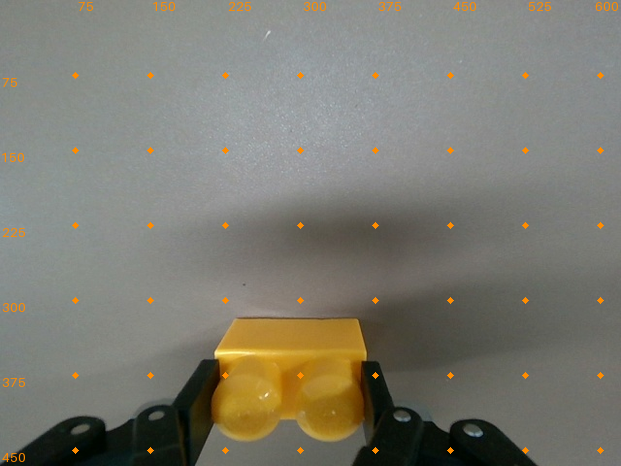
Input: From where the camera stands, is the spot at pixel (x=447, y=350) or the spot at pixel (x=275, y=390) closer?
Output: The spot at pixel (x=275, y=390) is in front.
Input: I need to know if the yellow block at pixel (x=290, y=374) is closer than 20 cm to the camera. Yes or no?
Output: Yes.
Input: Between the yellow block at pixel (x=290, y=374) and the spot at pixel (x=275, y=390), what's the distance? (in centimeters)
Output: I get 1.2 cm.
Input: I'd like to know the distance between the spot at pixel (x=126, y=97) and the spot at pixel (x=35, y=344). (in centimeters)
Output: Estimated: 13.9 cm.
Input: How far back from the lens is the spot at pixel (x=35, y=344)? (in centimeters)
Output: About 19.9 cm.
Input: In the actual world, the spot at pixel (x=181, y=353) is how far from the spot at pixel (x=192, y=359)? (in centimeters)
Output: About 0.6 cm.
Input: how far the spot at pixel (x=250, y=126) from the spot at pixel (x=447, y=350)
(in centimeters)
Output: I'd say 14.7 cm.
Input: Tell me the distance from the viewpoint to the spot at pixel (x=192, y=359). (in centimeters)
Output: Roughly 19.6 cm from the viewpoint.
